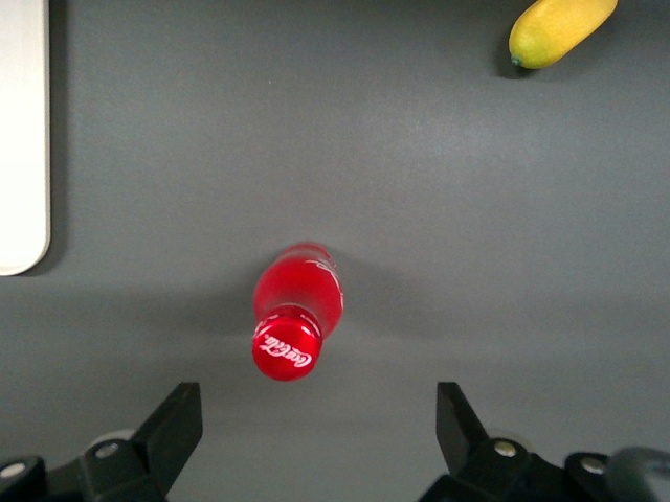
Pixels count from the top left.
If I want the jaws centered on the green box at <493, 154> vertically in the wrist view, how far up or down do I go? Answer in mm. No green box visible.
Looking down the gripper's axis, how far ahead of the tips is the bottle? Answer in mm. ~16 mm.
